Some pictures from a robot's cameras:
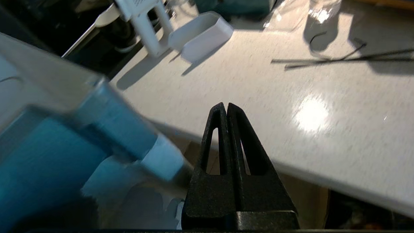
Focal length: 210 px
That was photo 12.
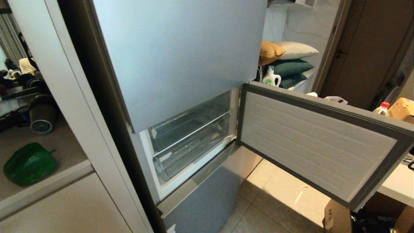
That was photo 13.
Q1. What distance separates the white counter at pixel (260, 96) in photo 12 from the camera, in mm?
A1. 435

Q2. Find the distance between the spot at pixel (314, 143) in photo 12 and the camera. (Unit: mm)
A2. 354

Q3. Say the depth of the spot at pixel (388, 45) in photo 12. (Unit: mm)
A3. 420

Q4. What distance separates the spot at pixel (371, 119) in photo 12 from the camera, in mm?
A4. 349

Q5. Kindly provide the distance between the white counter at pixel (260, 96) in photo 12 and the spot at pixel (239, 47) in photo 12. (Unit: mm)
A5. 170

